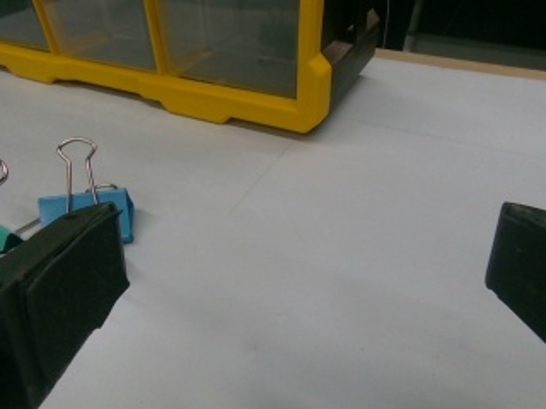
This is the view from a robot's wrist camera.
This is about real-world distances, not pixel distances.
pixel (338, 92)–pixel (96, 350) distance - 22.6cm
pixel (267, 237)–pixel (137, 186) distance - 9.1cm
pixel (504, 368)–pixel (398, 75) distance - 29.6cm
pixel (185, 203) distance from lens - 21.3cm
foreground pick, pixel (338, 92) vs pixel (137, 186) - Pixel (137, 186)
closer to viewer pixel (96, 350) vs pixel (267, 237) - Pixel (96, 350)
